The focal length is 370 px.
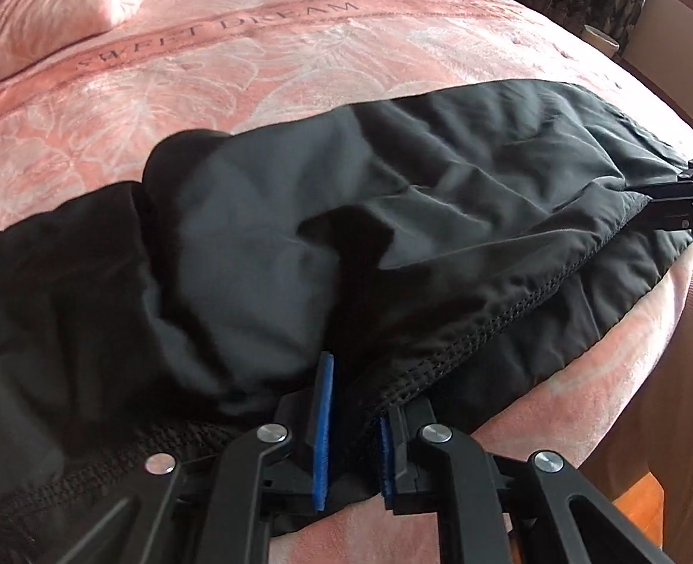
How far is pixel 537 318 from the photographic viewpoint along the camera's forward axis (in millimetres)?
151

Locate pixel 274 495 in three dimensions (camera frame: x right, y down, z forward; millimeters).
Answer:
(-15, 43, 64)

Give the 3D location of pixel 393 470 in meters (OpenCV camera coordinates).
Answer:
(0.010, 0.040, 0.070)

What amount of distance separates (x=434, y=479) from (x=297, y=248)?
99mm

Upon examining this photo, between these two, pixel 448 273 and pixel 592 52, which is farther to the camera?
pixel 592 52

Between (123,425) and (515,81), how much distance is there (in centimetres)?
35.2

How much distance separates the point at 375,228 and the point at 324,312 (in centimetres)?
4.0

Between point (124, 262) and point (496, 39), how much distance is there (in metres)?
0.50

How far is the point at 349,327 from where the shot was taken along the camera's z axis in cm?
12.9

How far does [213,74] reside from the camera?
0.28 meters

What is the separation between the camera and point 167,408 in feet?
0.35

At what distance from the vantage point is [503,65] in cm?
32.8

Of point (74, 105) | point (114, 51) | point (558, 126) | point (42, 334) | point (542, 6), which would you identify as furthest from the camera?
point (542, 6)

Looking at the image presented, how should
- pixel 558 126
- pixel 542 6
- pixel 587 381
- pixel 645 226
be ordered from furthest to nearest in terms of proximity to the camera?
pixel 542 6 → pixel 558 126 → pixel 645 226 → pixel 587 381

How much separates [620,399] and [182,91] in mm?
386

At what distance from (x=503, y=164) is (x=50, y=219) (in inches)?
10.15

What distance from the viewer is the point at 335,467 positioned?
10.1 cm

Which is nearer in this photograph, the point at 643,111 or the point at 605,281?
the point at 605,281

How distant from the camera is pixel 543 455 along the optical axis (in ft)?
0.21

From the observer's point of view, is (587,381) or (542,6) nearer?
(587,381)

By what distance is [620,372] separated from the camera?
149 mm

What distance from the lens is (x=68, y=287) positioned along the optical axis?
0.404 ft

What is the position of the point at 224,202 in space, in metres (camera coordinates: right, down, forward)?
(-0.051, -0.033, 0.144)
